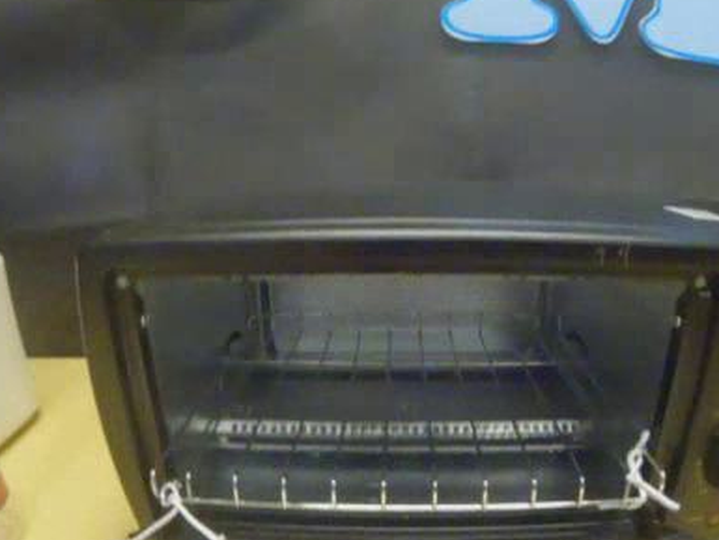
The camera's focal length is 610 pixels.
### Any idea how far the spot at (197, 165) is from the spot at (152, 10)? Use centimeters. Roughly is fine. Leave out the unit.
20

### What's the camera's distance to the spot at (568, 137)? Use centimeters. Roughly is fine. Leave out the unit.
56

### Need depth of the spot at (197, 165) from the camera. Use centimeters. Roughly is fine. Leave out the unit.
59

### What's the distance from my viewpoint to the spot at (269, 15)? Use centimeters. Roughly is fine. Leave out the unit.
56

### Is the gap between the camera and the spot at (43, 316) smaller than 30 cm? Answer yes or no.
No.

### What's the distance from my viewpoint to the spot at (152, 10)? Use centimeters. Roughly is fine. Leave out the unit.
56

